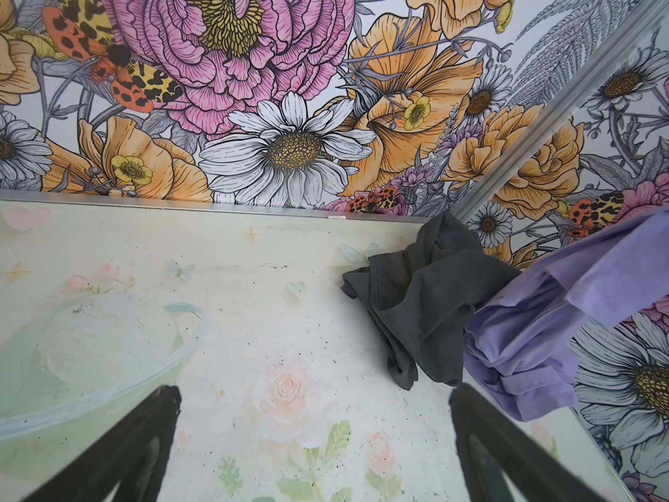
Operator: Determine the left-right offset of the cloth at pixel column 532, row 335 from the fingertips.
(A) 29.1 centimetres right
(B) 29.1 centimetres left
Robot: (A)
Operator: Along the approach vector, what's the offset from the TCP to the dark garment at pixel column 424, row 295?
(A) 15.5 centimetres
(B) 30.4 centimetres
Robot: (B)
Operator: Where's the dark garment at pixel column 424, row 295 relative to the claw, left or right?
(A) left
(B) right
Robot: (B)
Operator: Along the approach direction, how far must the gripper still advance to reach the cloth at pixel column 532, row 335?
(A) 21.5 centimetres
(B) 5.2 centimetres
(C) 10.6 centimetres
Robot: (A)
